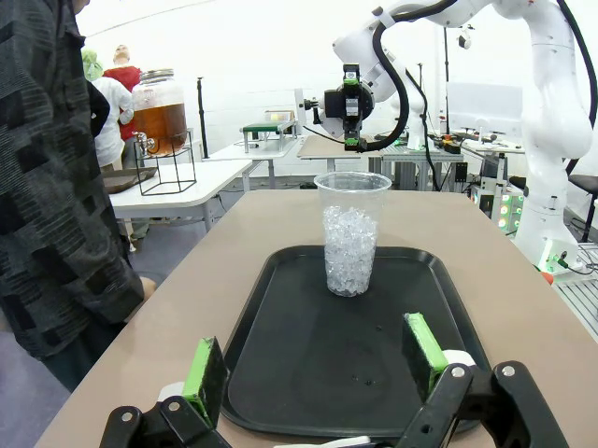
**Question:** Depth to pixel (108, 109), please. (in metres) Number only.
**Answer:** 2.016

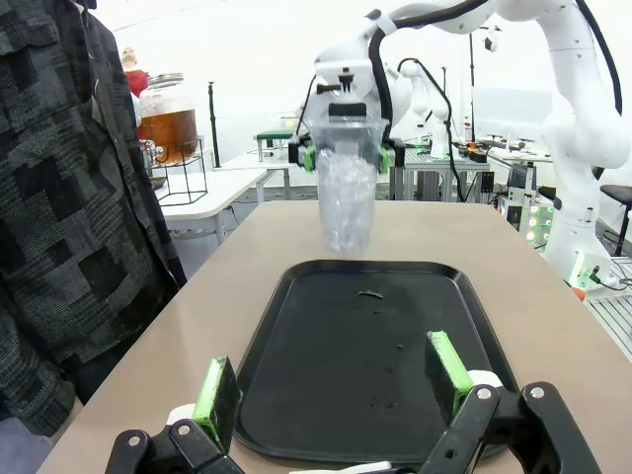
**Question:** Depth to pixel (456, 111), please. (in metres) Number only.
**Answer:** 3.299

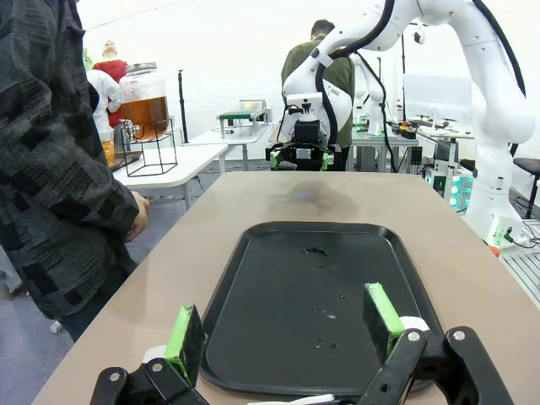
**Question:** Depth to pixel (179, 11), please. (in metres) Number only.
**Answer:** 3.219

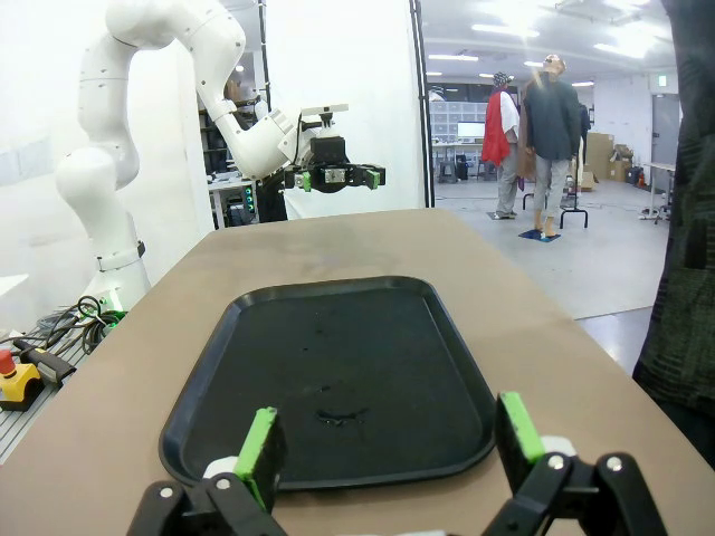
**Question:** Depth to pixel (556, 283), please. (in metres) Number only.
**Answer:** 2.641

